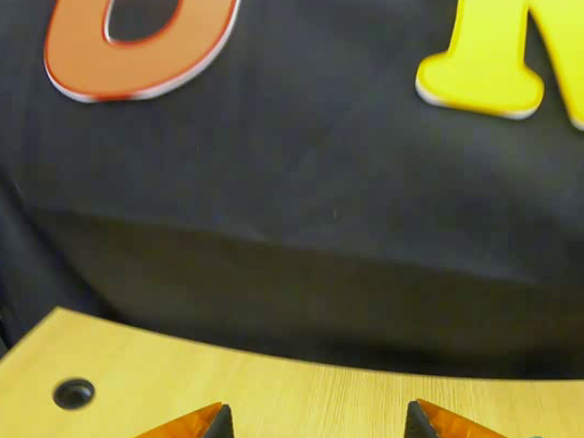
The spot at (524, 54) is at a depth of 0.27m.
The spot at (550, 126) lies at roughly 0.27m from the camera.
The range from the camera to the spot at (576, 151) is 0.26m.
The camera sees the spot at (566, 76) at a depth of 0.25m.
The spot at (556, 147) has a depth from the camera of 0.27m.
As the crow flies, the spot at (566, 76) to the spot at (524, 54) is 0.05m.
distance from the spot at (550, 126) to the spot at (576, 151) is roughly 0.04m
